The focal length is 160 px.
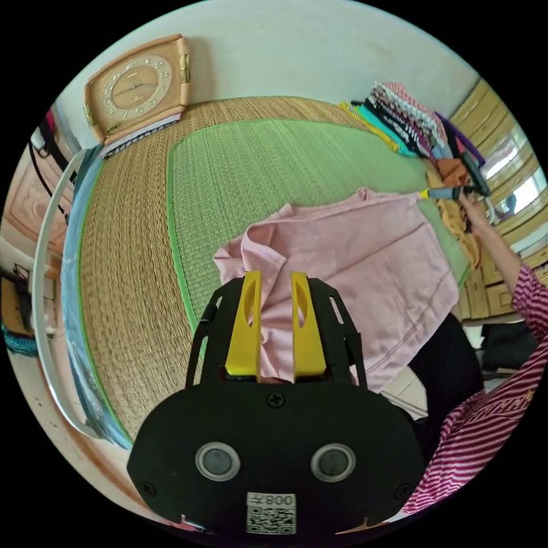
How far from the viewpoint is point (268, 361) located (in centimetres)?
21.1

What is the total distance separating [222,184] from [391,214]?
0.404 meters

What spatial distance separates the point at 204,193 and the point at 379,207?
0.396 m

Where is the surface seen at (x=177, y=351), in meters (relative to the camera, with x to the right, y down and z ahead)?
(-0.151, 0.111, 0.203)

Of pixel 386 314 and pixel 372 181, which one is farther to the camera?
pixel 372 181

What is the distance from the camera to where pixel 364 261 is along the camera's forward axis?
0.275 metres

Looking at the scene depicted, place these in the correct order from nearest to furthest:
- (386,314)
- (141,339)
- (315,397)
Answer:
(315,397) < (141,339) < (386,314)

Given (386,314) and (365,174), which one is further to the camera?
(365,174)

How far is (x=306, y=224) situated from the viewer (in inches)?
11.03

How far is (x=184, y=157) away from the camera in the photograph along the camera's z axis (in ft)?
0.930

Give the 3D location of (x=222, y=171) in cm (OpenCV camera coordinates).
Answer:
(-11.3, -22.9, 28.7)

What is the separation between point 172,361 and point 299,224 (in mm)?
313

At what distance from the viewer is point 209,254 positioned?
244mm

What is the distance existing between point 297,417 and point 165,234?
0.311 m

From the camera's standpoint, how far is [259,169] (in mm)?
302

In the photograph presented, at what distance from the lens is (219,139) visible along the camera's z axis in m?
0.310

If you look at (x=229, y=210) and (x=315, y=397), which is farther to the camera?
(x=229, y=210)

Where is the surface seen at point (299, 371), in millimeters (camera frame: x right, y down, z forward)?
(10, 39, 62)

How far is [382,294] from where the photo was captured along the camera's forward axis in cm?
26.2

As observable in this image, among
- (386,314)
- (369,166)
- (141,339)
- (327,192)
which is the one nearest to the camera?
(141,339)

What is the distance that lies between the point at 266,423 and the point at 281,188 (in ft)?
1.141

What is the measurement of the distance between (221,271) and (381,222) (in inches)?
13.99

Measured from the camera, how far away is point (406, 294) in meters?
0.270
